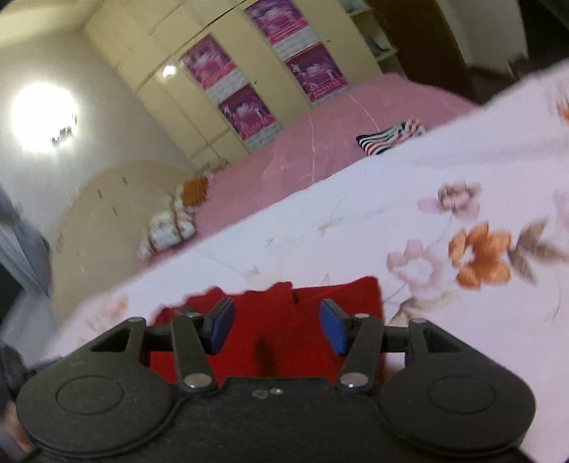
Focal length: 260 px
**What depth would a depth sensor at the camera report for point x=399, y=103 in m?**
Point x=399, y=103 has a depth from the camera of 0.99 m.

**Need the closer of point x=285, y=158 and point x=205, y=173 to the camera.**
Between point x=205, y=173 and point x=285, y=158, the nearer to the camera turns out to be point x=285, y=158.

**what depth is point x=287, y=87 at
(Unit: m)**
The distance between the camera and point x=287, y=87 comes out to 2.12 m.

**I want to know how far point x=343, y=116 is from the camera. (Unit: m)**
The camera is separated from point x=343, y=116 by 1.25 m.

